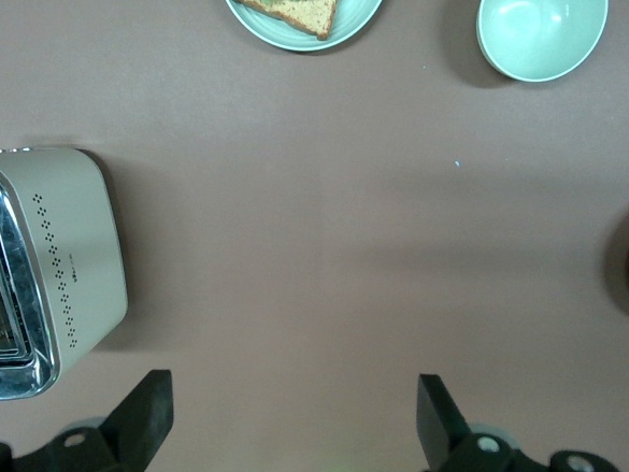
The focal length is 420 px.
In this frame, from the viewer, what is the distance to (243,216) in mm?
555

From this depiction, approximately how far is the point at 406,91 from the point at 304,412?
47.5 centimetres

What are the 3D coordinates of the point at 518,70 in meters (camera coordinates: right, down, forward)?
(0.237, -0.192, 0.477)

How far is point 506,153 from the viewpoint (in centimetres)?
52.4

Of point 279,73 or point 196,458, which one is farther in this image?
point 196,458

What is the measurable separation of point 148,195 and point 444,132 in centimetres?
39.0

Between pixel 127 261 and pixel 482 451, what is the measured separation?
56.0 cm

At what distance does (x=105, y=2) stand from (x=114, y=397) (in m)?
0.540

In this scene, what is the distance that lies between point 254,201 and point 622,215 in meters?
0.485

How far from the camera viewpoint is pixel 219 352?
1.983 ft

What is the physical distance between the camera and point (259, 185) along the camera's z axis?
1.784 ft

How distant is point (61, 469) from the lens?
0.097m

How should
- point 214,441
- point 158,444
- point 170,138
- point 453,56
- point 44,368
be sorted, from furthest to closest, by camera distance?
point 214,441
point 170,138
point 453,56
point 44,368
point 158,444

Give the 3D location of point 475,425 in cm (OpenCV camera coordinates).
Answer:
(24.5, 28.7, 62.1)

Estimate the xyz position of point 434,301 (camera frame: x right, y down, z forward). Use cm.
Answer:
(16.7, 9.1, 57.6)

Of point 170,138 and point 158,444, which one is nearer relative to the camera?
point 158,444

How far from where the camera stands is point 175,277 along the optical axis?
0.579 m

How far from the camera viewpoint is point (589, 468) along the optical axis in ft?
0.307

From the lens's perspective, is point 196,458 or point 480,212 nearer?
point 480,212

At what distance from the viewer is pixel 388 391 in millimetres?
611

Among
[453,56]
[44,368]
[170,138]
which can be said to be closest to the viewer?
[44,368]

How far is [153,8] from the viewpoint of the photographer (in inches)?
19.52

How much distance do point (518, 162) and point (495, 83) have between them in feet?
0.341
